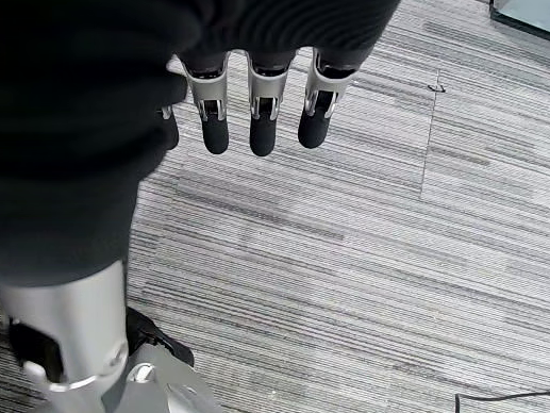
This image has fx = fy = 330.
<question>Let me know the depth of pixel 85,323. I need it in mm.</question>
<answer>70 millimeters</answer>
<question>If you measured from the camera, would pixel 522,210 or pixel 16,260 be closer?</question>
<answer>pixel 16,260</answer>
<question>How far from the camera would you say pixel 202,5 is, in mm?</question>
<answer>70 millimeters</answer>
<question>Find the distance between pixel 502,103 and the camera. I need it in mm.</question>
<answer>733 millimeters</answer>
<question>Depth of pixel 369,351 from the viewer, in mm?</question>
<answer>564 millimeters</answer>
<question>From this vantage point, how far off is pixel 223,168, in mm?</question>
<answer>613 millimeters</answer>
